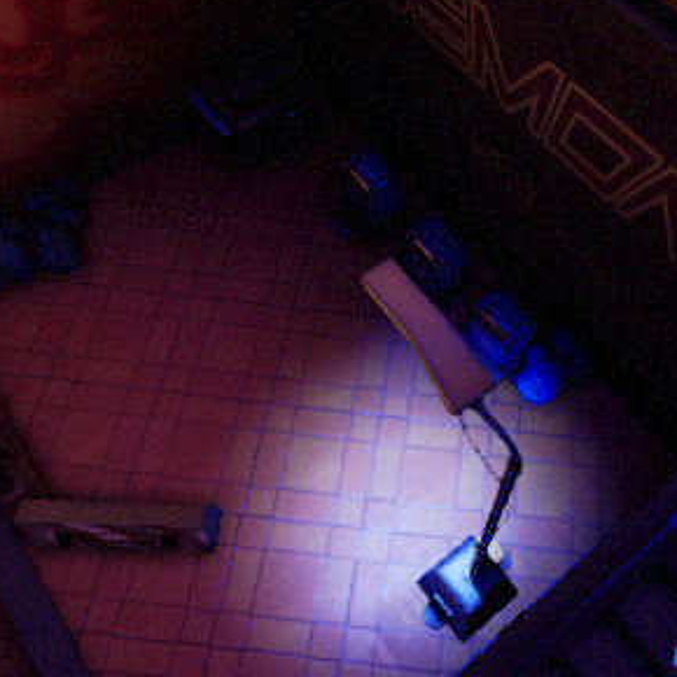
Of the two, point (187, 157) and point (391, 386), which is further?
point (187, 157)

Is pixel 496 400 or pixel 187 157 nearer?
pixel 496 400

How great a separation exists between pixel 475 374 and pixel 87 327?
9056mm

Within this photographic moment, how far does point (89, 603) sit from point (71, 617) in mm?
273

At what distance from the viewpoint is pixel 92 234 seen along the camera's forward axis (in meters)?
14.1

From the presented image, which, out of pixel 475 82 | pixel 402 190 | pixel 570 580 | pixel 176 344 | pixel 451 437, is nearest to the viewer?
pixel 570 580

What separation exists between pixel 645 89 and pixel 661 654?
5.93 meters

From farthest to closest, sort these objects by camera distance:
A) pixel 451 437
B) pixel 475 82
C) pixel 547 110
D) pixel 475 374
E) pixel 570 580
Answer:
pixel 451 437, pixel 475 82, pixel 547 110, pixel 570 580, pixel 475 374

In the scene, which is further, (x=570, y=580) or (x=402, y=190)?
(x=402, y=190)

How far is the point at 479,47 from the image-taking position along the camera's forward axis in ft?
33.4

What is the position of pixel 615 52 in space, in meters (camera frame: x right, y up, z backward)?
(3.15, 3.25, -7.91)

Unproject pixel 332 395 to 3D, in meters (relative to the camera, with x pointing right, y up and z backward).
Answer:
(0.02, -0.89, -12.24)

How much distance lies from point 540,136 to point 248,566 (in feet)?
24.2

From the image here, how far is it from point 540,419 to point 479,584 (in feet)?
10.1

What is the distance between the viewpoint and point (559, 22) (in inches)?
333

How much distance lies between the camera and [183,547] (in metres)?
11.1

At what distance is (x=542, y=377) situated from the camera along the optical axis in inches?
451

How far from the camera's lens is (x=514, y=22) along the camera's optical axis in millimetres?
9179

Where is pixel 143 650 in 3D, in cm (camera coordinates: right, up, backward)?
(-248, -415, -1084)

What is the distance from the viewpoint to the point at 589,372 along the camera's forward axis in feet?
38.0

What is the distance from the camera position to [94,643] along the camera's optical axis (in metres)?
11.0

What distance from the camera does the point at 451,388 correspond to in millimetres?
5731

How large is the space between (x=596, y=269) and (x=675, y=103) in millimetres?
3584
